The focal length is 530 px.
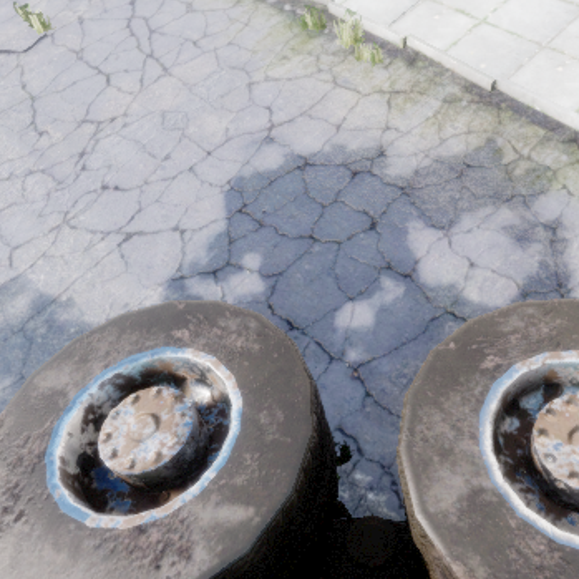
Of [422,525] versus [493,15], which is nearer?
[422,525]

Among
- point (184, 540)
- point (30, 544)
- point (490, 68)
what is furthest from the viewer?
point (490, 68)

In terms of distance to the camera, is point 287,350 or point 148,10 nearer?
point 287,350

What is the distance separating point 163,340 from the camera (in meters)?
2.33

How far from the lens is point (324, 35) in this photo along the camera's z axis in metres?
7.69

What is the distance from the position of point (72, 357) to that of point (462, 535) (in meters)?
1.70

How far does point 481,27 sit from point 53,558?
7698 millimetres

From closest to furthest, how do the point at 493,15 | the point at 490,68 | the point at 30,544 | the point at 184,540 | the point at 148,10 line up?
the point at 184,540, the point at 30,544, the point at 490,68, the point at 493,15, the point at 148,10

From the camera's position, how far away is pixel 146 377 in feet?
7.70

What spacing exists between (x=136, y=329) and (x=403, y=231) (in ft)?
12.3

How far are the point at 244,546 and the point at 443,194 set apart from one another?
15.7 ft

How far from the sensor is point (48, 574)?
1.77 m

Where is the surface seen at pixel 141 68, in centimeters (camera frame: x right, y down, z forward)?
(-207, -320, 815)

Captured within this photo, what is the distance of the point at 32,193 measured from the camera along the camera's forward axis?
717 centimetres

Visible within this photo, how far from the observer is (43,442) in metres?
2.11

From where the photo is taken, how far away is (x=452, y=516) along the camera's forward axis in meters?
1.59

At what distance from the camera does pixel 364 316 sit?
202 inches

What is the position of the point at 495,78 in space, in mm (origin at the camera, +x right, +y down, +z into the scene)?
(2633, -2675, 6479)

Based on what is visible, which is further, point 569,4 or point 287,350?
point 569,4

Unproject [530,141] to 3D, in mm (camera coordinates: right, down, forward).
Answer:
(2788, -1702, 5814)

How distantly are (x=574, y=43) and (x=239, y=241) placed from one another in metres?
5.03

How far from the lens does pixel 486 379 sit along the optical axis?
1870 mm

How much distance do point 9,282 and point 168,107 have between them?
9.94 ft
